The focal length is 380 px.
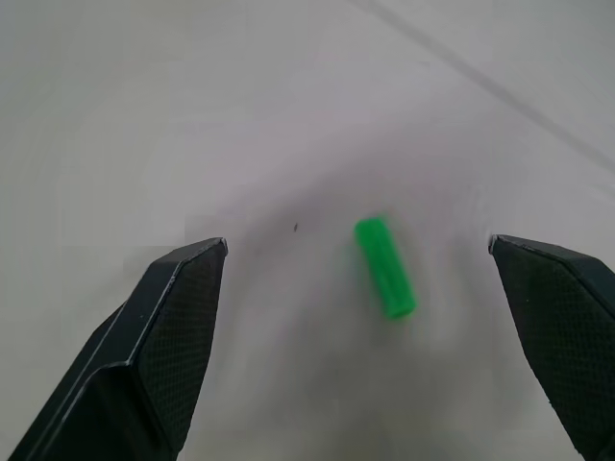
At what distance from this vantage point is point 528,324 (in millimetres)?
86

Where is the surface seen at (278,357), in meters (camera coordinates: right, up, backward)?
(-0.007, -0.038, -0.114)

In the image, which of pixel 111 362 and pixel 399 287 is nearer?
pixel 111 362

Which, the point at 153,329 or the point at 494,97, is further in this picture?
the point at 494,97

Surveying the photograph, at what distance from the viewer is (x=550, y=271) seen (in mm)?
76

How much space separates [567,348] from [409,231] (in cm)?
6.9

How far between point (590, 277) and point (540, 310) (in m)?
0.016

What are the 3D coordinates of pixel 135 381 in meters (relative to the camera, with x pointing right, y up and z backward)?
(-0.025, -0.023, -0.057)

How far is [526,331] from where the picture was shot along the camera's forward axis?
8.7 centimetres

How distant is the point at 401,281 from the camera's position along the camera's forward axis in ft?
0.399

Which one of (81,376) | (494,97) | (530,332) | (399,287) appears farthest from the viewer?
(494,97)

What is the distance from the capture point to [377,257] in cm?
12.7

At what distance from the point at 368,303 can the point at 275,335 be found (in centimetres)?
3.2

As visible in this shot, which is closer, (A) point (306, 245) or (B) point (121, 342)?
(B) point (121, 342)

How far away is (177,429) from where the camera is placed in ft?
0.220

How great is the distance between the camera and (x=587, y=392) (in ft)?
0.215

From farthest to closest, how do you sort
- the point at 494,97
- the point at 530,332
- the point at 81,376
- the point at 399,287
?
the point at 494,97 → the point at 399,287 → the point at 530,332 → the point at 81,376

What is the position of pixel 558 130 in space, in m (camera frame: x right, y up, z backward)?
(0.117, 0.046, -0.171)

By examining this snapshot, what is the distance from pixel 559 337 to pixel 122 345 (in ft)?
0.261

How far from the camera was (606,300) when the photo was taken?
0.062 m

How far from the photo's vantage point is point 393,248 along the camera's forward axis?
12.9 cm

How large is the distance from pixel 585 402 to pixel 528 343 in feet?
0.066

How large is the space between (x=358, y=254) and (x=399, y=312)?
2.5 centimetres
